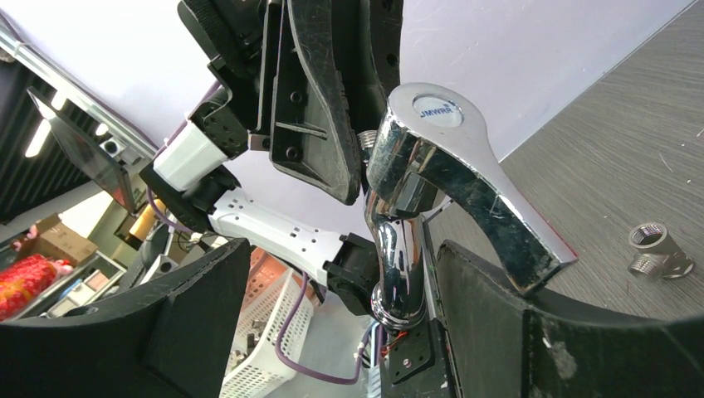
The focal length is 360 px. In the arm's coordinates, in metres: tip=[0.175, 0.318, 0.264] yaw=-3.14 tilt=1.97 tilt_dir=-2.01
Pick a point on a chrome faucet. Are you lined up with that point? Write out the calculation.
Chrome faucet: pixel (431, 155)
Where the gripper would land, going straight down: below the picture
Offset right in the picture: about 0.049 m
Offset up in the picture: about -0.047 m (measured in the arm's xy plane; from this camera angle, the point appears above the landing spot)
Picture right, in the arm's axes = (cos(yaw), sin(yaw)) = (cos(-3.14), sin(-3.14)) = (-1.000, -0.002)
Picture up, in the arm's axes = (-sin(yaw), cos(yaw)) = (0.002, -1.000)
Move = offset right * picture right + offset up * picture up = 0.049 * (-1.000, -0.002) + (-0.047) * (0.002, -1.000) = (-0.049, 0.047) m
New position = tip + move = (0.175, 0.318) + (-0.049, 0.047) = (0.126, 0.365) m
Length of the move = sqrt((-0.049)^2 + 0.047^2) = 0.068 m
Lined up (within 0.02 m)? 0.068 >= 0.02, so no
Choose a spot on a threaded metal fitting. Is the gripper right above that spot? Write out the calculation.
Threaded metal fitting: pixel (661, 260)
Where the gripper would land, going straight down: below the picture
Offset right in the picture: about 0.131 m
Offset up in the picture: about 0.111 m
Picture right, in the arm's axes = (cos(yaw), sin(yaw)) = (cos(-3.14), sin(-3.14)) = (-1.000, -0.002)
Picture up, in the arm's axes = (-sin(yaw), cos(yaw)) = (0.002, -1.000)
Move = offset right * picture right + offset up * picture up = 0.131 * (-1.000, -0.002) + 0.111 * (0.002, -1.000) = (-0.131, -0.111) m
New position = tip + move = (0.175, 0.318) + (-0.131, -0.111) = (0.044, 0.207) m
Length of the move = sqrt((-0.131)^2 + (-0.111)^2) = 0.172 m
Lined up (within 0.02 m)? 0.172 >= 0.02, so no
